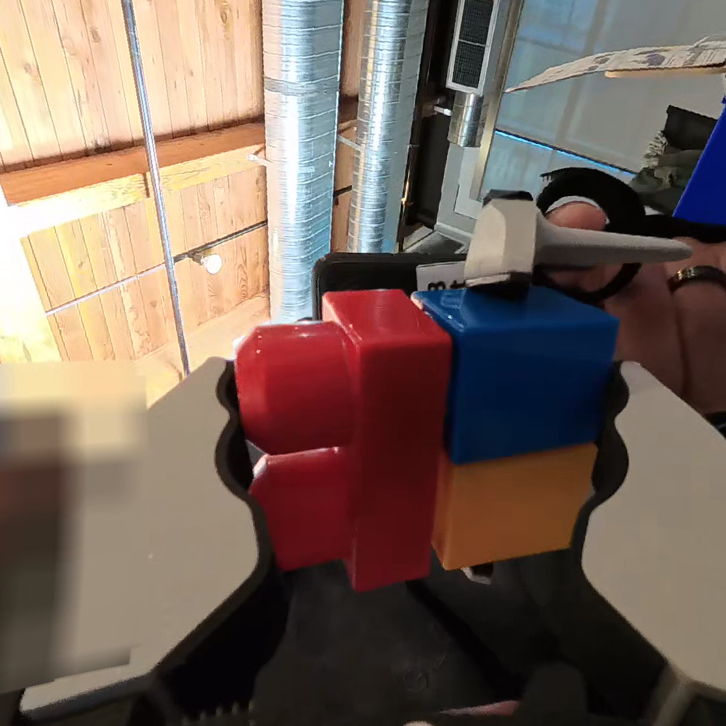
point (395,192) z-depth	397.1 cm
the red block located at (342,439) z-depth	10.7 cm
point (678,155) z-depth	229.7 cm
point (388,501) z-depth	11.2 cm
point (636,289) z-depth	17.2 cm
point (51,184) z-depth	257.8 cm
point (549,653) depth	39.0 cm
